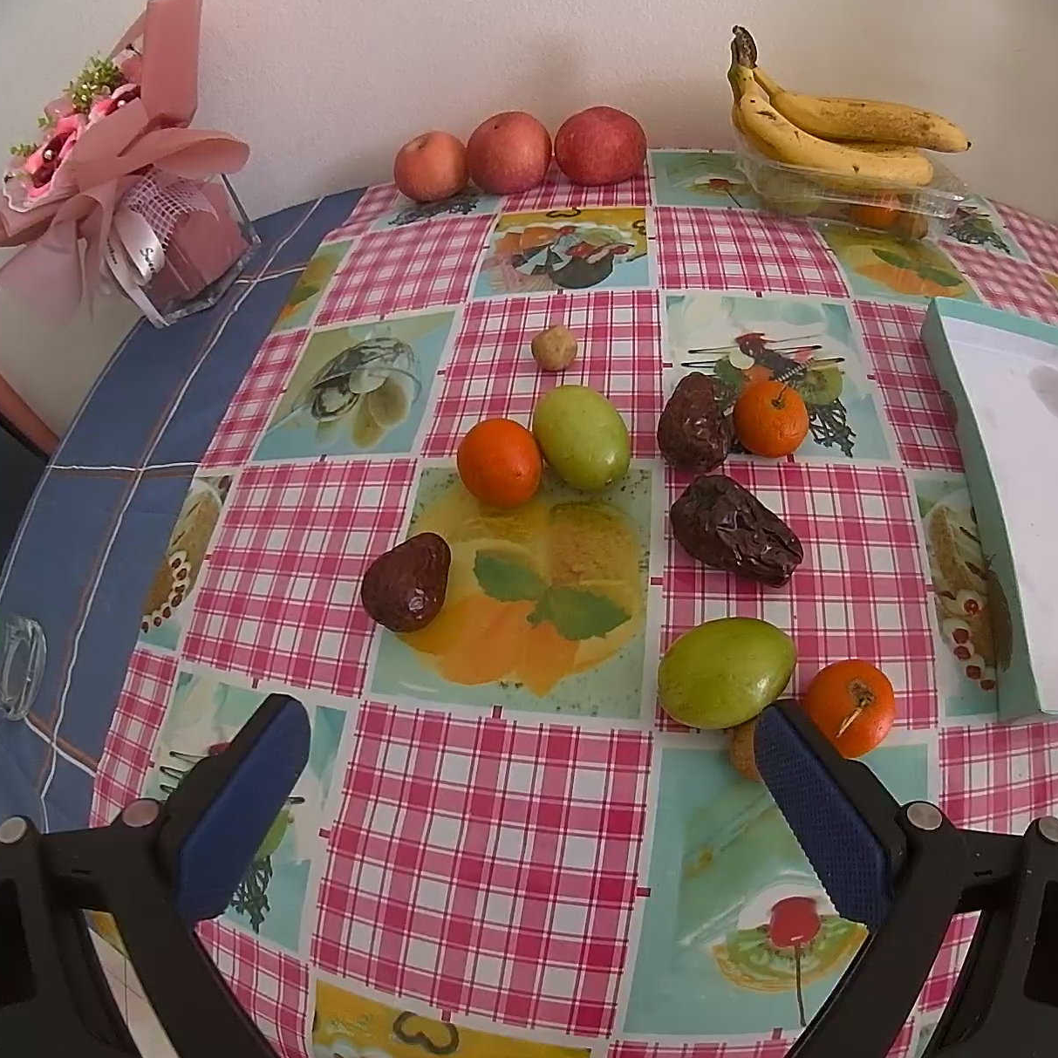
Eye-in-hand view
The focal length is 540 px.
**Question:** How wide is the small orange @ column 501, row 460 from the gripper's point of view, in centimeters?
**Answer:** 3.7

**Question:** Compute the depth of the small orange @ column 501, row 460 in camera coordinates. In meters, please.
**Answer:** 0.223

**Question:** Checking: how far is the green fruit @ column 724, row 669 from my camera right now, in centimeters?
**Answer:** 16.4

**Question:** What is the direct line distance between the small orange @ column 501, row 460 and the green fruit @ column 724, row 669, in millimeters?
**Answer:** 122

